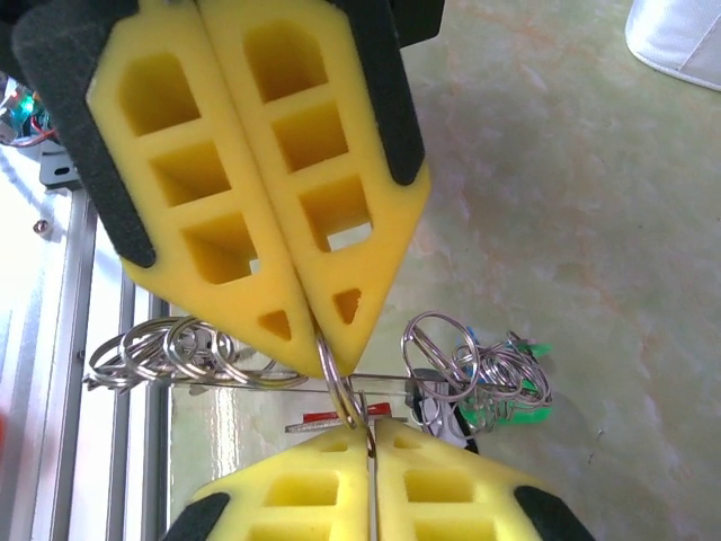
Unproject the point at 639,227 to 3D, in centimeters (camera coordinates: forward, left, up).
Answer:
(26.8, -17.0, 2.7)

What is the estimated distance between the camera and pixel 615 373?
0.775 feet

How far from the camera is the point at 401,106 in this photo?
6.7cm

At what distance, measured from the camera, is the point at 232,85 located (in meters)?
0.06

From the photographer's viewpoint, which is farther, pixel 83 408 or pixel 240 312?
pixel 83 408

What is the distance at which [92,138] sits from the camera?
6.4 cm

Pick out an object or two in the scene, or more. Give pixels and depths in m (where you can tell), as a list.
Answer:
- keys (487, 381)
- small ring (339, 392)
- rail (67, 282): 0.281 m

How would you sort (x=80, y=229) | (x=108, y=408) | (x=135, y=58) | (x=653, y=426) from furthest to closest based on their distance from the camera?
(x=80, y=229) → (x=108, y=408) → (x=653, y=426) → (x=135, y=58)

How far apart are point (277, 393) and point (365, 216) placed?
0.18 metres

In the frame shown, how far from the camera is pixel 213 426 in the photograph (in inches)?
9.43

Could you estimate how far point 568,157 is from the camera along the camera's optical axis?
11.45 inches

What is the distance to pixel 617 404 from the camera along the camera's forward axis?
0.23 meters

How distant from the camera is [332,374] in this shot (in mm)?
77

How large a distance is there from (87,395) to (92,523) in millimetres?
68

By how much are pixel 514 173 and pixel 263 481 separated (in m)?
0.27

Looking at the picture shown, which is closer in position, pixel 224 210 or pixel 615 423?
pixel 224 210

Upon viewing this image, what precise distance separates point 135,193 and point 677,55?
0.37m

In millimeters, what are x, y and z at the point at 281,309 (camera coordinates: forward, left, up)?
(73, 14, -6)
